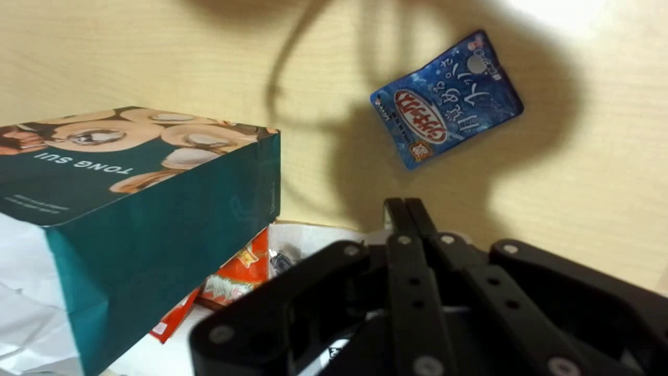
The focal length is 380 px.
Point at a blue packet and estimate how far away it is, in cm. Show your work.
Position in the image: (449, 102)
Endpoints: (426, 64), (467, 140)
Size in pixels = √((467 - 426)² + (140 - 64)²) = 86 px
Real size ≈ 8.3 cm
Depth = focal length · real size / size in pixels = 380 · 8.3 / 86 = 36.7 cm
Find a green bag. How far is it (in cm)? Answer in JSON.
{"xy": [172, 250], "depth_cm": 28.4}
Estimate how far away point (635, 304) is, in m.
0.096
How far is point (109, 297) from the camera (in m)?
0.235
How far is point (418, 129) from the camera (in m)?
0.384
